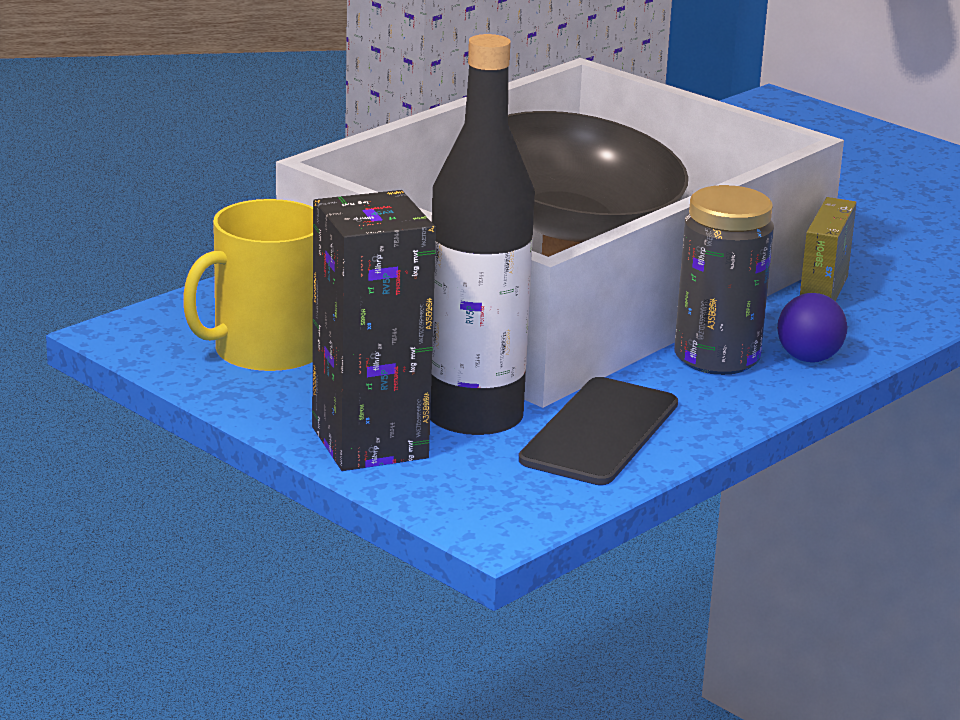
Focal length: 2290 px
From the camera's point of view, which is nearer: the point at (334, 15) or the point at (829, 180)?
point at (829, 180)
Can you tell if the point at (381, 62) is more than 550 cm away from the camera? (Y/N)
N.
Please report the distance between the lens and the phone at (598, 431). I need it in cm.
174
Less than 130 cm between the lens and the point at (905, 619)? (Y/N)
N.
